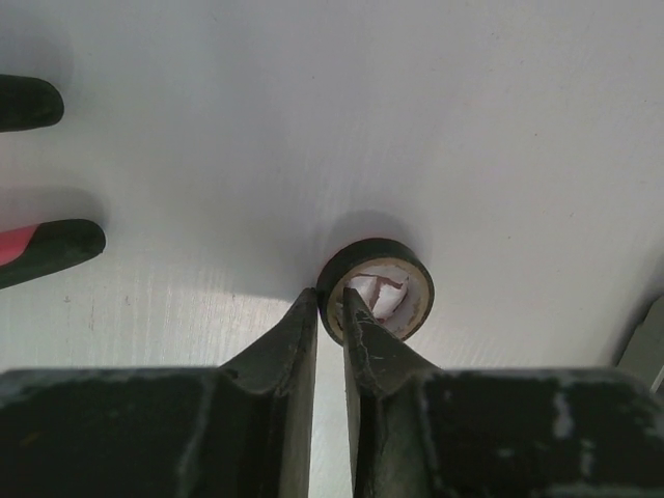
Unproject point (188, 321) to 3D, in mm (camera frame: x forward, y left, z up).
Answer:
(143, 52, -25)

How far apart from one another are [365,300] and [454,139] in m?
0.064

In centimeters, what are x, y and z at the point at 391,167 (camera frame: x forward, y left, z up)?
(13.4, -1.9, 2.7)

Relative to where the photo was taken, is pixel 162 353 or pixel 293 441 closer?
pixel 293 441

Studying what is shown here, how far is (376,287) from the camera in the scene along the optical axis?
14.6 centimetres

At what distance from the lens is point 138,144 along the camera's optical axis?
0.380 feet

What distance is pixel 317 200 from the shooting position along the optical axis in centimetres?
13.4

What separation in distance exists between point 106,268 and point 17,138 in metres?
0.043

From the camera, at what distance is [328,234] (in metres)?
0.139

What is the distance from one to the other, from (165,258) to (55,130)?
0.155 feet

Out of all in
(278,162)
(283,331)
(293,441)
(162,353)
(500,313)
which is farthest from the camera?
(500,313)

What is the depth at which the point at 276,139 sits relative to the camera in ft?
0.403

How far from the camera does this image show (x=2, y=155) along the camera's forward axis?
0.360 feet

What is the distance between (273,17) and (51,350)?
0.426 feet

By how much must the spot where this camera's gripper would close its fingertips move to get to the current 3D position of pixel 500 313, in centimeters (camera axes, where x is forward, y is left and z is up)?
(2.1, -7.2, -0.9)

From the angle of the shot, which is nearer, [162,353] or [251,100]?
[251,100]

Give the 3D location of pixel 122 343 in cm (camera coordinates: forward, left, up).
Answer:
(14.1, 7.5, -3.3)

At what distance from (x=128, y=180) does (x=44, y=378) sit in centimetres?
9.8

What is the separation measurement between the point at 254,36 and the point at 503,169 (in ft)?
0.305

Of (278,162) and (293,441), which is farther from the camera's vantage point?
(278,162)

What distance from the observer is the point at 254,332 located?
0.150 metres

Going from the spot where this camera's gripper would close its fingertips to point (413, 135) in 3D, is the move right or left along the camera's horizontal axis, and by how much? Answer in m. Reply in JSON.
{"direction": "right", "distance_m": 0.028}

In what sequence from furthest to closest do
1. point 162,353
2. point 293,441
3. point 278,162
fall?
1. point 162,353
2. point 278,162
3. point 293,441

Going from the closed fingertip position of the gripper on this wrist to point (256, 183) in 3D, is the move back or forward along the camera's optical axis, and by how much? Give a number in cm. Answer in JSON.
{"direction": "back", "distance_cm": 2.2}

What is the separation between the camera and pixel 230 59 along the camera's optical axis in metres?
0.111

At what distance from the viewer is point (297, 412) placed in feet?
0.243

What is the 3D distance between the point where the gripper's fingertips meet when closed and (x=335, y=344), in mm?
22
